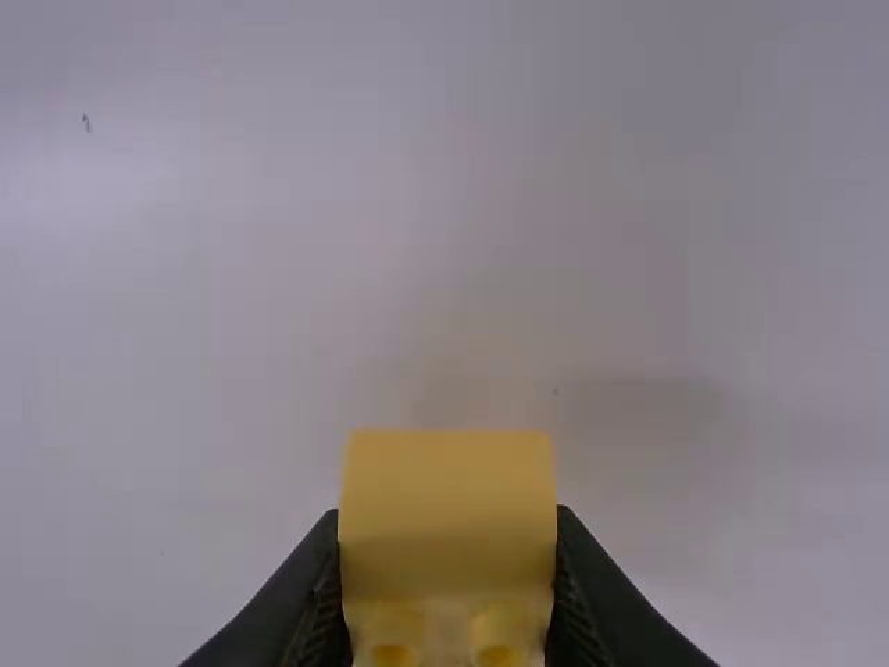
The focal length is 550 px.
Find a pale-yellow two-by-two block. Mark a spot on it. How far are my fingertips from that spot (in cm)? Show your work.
Where the fingertips would meet: pixel (450, 539), depth ~ 9.5 cm
Pale-yellow two-by-two block: pixel (449, 510), depth ~ 8.0 cm
Forward = object depth - fingertip depth = 8.0 - 9.5 = -1.5 cm
Right of the fingertips ~ 0.0 cm
Down from the fingertips ~ -1.0 cm
Straight-line distance = sqrt(forward**2 + right**2 + down**2) = sqrt((-1.5)**2 + 0.0**2 + (-1.0)**2) = 1.8 cm
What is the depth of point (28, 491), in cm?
15.1
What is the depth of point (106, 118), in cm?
11.4
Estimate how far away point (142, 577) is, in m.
0.15
